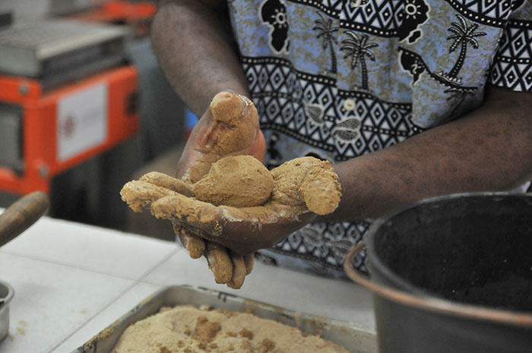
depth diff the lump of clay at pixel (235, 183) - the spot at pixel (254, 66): -0.229 metres
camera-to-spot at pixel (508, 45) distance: 0.891 metres
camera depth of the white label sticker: 1.720 metres
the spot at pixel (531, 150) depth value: 0.891 metres
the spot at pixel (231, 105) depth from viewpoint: 0.810 metres
